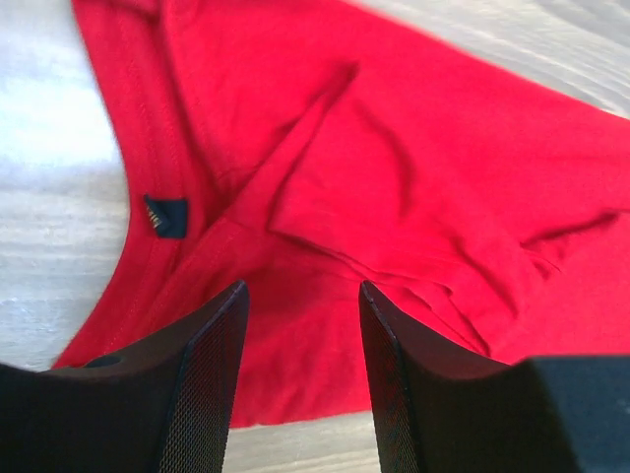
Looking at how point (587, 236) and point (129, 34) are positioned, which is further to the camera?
point (587, 236)

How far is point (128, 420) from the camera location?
0.057 m

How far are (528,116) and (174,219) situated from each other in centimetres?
20.2

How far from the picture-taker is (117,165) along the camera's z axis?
149mm

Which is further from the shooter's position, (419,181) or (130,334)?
(419,181)

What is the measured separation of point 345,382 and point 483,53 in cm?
19.0

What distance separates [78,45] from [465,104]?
178mm

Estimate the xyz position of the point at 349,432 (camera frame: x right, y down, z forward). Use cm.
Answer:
(1.8, 10.8, 21.7)

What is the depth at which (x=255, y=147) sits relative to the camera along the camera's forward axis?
0.164m

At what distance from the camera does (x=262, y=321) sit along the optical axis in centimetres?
17.9

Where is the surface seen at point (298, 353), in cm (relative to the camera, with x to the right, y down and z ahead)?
(-0.9, 5.5, 18.8)

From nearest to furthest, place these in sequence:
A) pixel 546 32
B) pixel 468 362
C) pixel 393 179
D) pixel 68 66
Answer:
pixel 468 362
pixel 68 66
pixel 393 179
pixel 546 32

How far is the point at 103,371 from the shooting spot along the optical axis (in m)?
0.064

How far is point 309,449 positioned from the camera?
0.208 metres

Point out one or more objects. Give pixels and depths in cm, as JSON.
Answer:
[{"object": "dark label", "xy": [165, 218], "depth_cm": 15.6}, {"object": "red t-shirt", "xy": [413, 159], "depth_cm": 18.8}]

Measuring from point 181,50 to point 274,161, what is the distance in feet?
0.178

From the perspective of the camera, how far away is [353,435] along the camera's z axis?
21.9cm

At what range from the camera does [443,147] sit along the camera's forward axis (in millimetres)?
202
